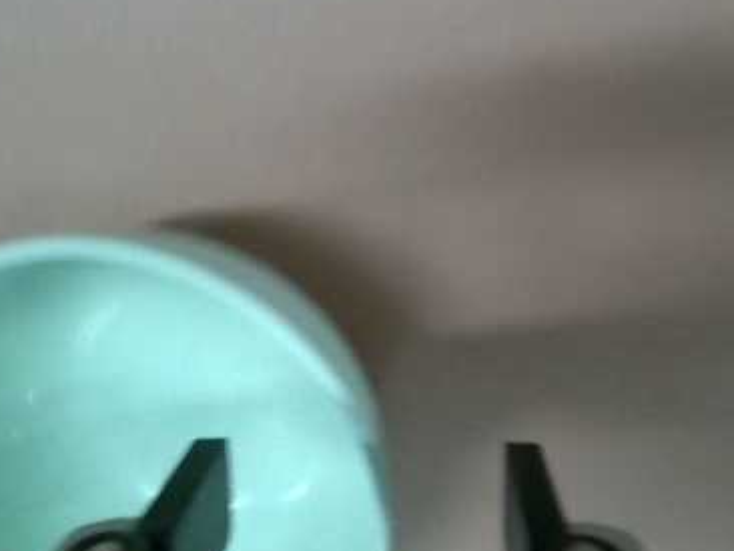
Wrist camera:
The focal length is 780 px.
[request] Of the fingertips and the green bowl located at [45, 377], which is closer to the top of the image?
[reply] the green bowl located at [45, 377]
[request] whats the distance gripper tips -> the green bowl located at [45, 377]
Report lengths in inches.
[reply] 4.8 inches
